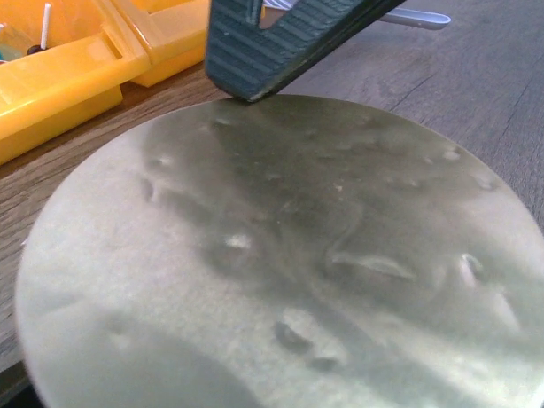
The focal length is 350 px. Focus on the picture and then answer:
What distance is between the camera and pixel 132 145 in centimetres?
7.0

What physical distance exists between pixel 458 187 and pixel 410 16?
28.4 cm

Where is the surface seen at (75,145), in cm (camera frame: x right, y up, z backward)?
(-10.7, 3.2, -18.9)

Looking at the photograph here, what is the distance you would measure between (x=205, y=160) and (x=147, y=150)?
1.2 centimetres

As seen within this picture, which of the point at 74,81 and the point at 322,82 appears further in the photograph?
the point at 322,82

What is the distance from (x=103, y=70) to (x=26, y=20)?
9.8cm

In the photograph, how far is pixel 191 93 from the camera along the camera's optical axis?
0.232 metres

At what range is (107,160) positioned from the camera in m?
0.065

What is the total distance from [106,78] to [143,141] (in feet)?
0.444

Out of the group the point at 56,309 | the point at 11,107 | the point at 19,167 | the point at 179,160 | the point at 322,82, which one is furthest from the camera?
the point at 322,82

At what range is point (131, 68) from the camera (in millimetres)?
190

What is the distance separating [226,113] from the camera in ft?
0.259

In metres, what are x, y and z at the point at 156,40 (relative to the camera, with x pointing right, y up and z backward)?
(-0.066, 0.094, -0.199)

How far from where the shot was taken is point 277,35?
0.255 ft

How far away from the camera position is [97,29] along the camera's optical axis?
19.1 centimetres

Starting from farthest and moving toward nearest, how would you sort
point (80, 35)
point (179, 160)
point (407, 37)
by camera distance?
point (407, 37), point (80, 35), point (179, 160)

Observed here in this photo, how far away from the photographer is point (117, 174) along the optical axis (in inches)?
2.45

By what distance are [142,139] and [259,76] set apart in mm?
30

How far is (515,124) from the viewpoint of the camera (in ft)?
0.651

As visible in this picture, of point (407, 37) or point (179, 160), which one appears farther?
point (407, 37)

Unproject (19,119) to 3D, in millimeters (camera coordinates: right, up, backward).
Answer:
(-110, 37, -152)

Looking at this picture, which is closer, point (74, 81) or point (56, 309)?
point (56, 309)

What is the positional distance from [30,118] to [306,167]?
0.150 meters
